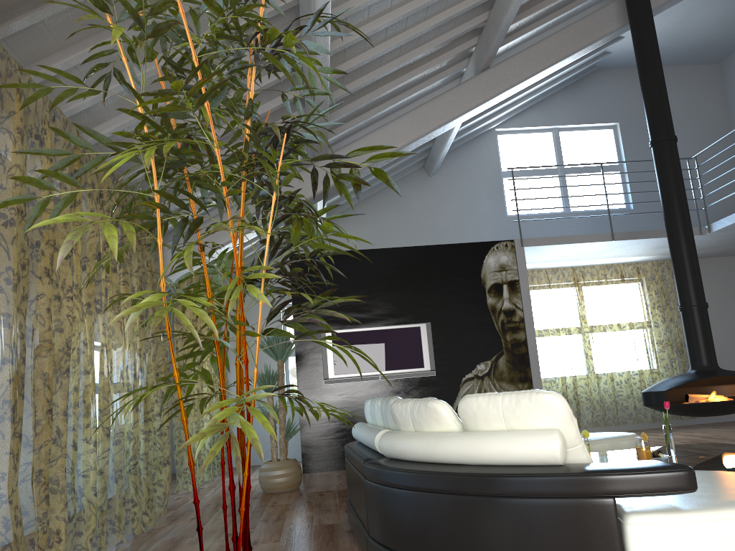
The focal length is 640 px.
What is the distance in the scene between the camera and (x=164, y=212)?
198 centimetres

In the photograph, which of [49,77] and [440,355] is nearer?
[49,77]

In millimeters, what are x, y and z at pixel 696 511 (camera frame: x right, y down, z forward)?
(1033, 740, 1999)

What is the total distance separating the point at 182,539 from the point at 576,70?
8739 mm

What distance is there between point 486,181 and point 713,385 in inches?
190

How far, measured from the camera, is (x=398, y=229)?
383 inches

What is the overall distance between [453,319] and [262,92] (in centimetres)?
387

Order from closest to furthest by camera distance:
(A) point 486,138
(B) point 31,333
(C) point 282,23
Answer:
(C) point 282,23 → (B) point 31,333 → (A) point 486,138

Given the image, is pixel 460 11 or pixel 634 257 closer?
pixel 460 11

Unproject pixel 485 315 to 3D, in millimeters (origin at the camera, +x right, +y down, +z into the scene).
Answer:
(1456, 491, 7847)

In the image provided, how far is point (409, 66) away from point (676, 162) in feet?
8.91

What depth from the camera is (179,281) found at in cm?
242

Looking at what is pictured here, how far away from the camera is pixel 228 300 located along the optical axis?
87.1 inches

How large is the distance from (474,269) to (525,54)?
8.49 feet

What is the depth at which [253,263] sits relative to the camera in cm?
215

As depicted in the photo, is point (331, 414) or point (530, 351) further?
point (530, 351)

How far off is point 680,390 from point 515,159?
199 inches

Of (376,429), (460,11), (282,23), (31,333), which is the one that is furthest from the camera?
(31,333)

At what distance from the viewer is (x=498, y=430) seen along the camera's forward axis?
7.86 ft

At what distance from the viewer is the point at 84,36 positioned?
3461mm

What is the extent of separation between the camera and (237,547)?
188 centimetres

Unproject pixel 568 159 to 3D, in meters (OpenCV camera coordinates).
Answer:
(3.24, -1.87, 10.28)

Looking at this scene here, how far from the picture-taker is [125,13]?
2000mm
